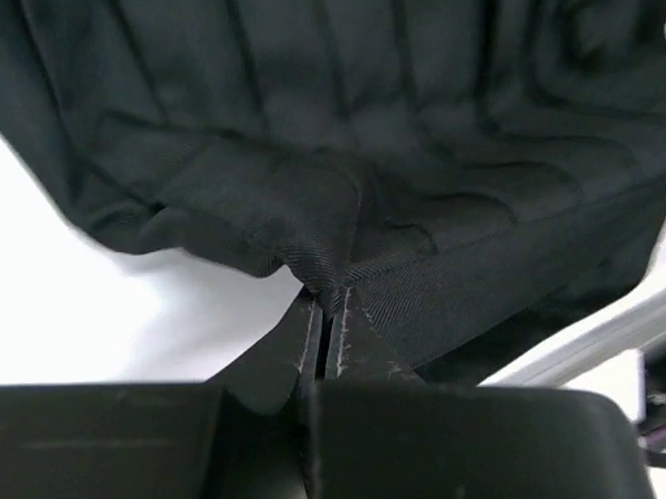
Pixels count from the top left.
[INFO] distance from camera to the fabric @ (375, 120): 25.7 cm.
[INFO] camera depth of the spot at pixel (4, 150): 20.9 cm.
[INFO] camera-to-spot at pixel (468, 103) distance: 28.2 cm.
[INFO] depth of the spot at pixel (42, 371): 22.6 cm.
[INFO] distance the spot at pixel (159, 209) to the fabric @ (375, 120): 11.4 cm.
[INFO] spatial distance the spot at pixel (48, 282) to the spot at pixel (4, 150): 5.7 cm.
